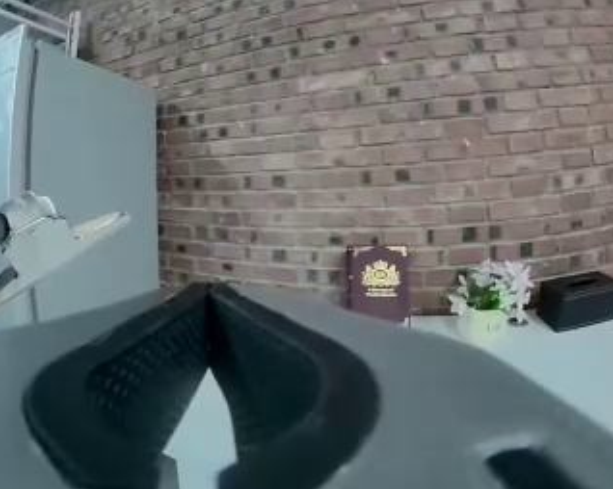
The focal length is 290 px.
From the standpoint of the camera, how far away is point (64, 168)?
0.52m

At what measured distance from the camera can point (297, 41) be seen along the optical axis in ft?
2.57

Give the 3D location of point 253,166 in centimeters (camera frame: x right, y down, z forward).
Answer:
(-16.3, -24.5, 90.8)

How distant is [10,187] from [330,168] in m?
0.83

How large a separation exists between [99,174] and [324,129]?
67.5 cm

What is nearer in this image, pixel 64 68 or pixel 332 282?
pixel 64 68

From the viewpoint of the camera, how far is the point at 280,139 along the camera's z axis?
872 millimetres

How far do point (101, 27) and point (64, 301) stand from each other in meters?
1.26

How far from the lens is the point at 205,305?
0.11 meters

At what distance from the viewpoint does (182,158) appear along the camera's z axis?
94.4 centimetres

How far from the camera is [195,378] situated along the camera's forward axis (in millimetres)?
108

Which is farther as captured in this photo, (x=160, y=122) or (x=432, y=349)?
(x=160, y=122)

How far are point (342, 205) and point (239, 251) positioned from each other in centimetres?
36.3

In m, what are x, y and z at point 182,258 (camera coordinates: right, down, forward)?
(-0.444, 0.071, 1.031)

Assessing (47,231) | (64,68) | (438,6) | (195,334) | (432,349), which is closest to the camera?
(432,349)

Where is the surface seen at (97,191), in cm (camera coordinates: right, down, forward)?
(-55.2, -11.1, 64.4)

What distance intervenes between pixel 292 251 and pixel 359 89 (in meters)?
0.53

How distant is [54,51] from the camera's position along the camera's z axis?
1.324 feet

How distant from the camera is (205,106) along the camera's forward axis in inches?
34.79

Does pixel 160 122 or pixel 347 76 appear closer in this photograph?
pixel 347 76

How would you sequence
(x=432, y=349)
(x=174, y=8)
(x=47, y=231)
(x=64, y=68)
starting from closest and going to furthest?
(x=432, y=349) < (x=47, y=231) < (x=64, y=68) < (x=174, y=8)

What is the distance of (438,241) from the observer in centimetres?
87.3

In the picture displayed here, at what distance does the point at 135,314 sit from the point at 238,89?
94.8 centimetres
